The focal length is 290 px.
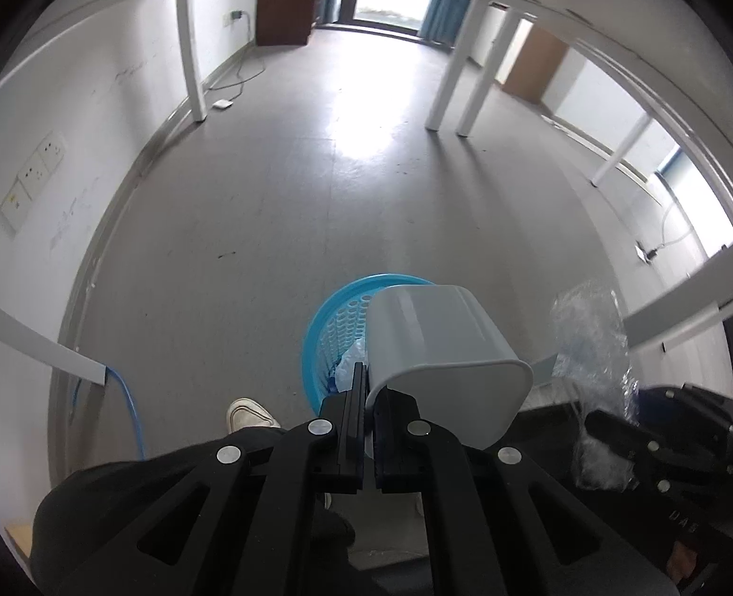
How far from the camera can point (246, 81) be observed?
3.597 feet

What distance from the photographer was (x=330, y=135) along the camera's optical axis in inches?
36.84

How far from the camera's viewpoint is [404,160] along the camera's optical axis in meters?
0.930

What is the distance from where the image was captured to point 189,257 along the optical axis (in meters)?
0.638

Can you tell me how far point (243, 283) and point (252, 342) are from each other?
0.146m

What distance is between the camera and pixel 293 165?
0.835 m

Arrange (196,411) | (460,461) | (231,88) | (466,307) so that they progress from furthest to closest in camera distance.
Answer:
(231,88)
(196,411)
(466,307)
(460,461)

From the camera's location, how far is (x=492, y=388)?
0.334 feet

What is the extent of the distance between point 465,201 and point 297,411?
31.60 inches

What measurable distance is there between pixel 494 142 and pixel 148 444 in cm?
166.3

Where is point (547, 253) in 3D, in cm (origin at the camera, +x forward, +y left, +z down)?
(86.3, -62.8, -15.7)

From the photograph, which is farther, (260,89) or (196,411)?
(260,89)

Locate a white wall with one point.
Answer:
(80,145)

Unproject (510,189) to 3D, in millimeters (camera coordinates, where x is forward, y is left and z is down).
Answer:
(981, -563, -425)

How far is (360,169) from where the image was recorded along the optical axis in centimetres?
87.0

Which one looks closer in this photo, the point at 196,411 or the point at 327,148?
the point at 196,411

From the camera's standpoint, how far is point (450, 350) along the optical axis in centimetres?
9.9

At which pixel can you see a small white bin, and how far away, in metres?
(439,349), 0.100 metres

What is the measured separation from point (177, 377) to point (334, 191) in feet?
2.121

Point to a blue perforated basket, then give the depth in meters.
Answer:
(336, 320), 0.430 meters
